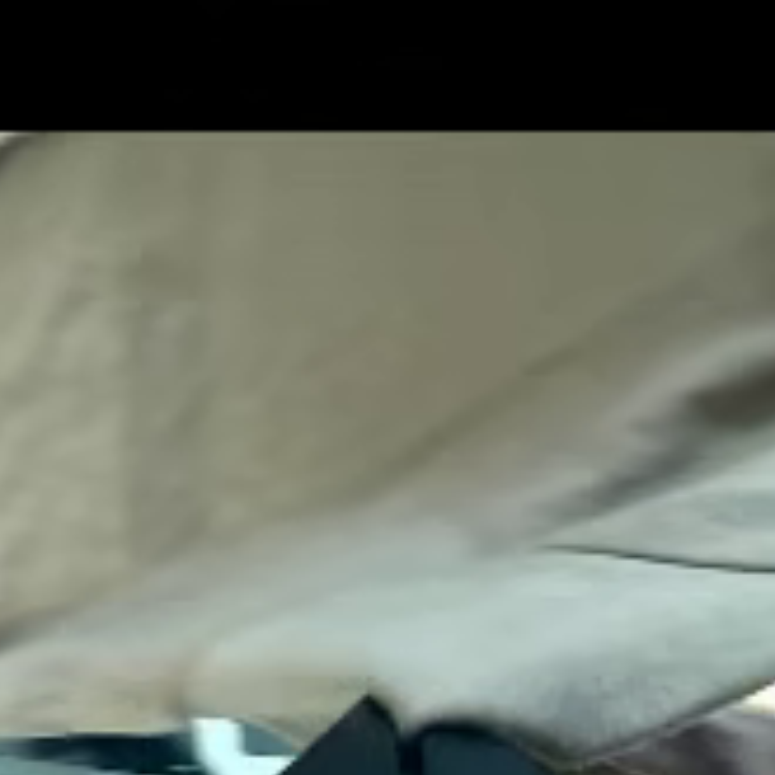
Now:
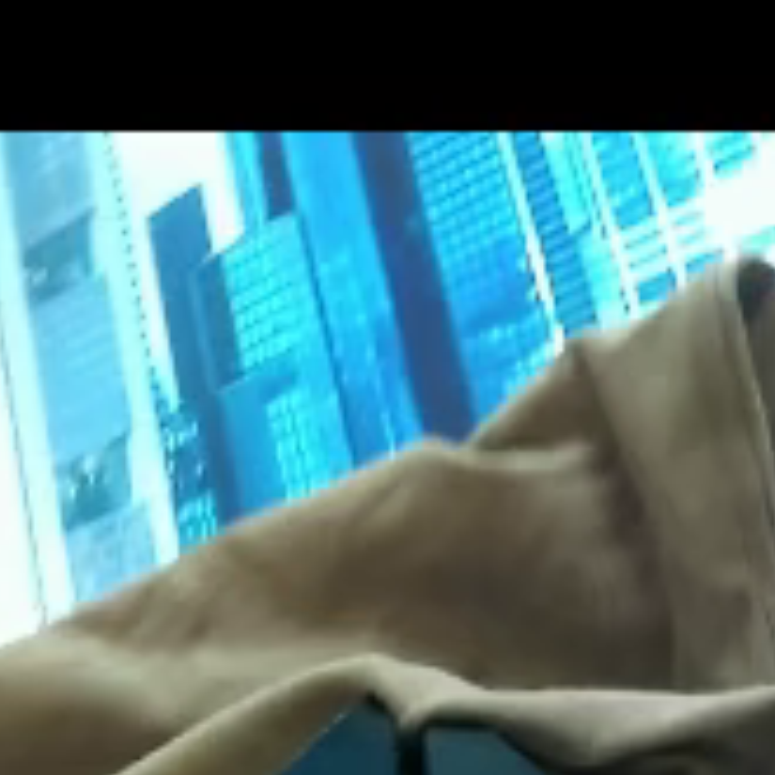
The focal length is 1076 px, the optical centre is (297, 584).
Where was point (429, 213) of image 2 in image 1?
out of view
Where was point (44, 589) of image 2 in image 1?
out of view
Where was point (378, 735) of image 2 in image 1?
on the gripper
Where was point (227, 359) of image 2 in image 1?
out of view
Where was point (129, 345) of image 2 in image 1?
out of view
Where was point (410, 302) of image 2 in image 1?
out of view
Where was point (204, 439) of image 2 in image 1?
out of view
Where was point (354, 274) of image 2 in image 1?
out of view
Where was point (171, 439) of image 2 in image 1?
out of view
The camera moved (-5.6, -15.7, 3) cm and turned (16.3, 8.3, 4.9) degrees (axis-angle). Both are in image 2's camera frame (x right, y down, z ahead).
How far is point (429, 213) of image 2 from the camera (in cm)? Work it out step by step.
Same point in image 1: out of view, so can't triangulate
Estimated depth ≈ 36.5 cm
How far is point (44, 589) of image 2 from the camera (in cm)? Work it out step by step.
Same point in image 1: out of view, so can't triangulate
Estimated depth ≈ 43.2 cm
